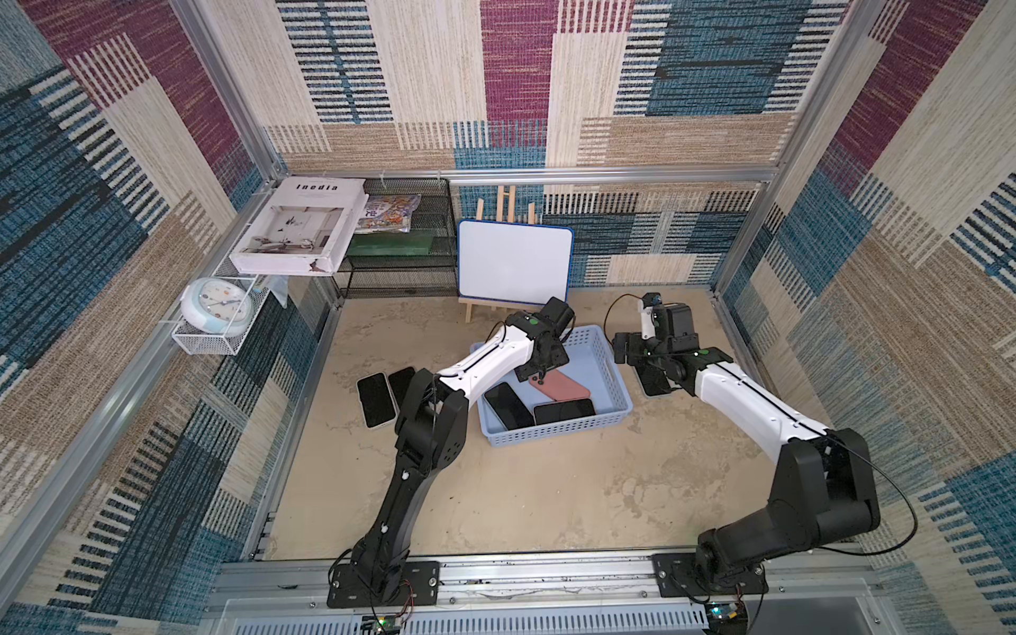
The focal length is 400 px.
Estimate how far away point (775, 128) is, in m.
0.899
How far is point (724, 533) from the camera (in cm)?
63.3
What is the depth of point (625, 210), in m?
1.072
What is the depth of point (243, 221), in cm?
83.1
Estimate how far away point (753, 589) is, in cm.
73.4
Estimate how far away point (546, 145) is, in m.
0.921
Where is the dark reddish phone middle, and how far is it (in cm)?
(651, 387), 101.2 cm
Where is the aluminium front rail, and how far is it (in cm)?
(803, 592), 73.6 cm
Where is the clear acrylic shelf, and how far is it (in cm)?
(214, 344), 67.3 cm
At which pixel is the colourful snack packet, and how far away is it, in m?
(387, 212), 0.865 m
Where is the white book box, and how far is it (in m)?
(307, 224), 0.767 m
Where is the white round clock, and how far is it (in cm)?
(221, 308), 67.7 cm
